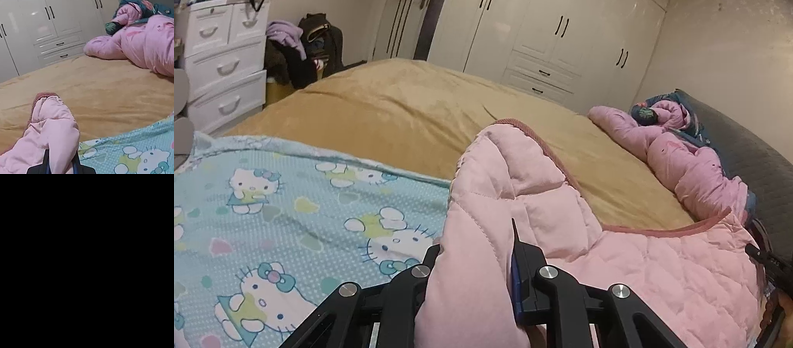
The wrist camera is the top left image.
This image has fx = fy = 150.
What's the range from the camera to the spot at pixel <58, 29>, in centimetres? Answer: 223.9 cm.
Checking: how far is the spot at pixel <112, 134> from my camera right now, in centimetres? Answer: 37.6 cm.
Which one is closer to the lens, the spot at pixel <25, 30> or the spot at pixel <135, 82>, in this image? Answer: The spot at pixel <135, 82>.
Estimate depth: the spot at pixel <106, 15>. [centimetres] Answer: 233.7 cm.
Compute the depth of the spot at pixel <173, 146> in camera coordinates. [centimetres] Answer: 29.2 cm.
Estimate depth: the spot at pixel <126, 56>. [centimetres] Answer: 105.3 cm.
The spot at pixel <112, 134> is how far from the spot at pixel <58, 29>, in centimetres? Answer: 218.1 cm.
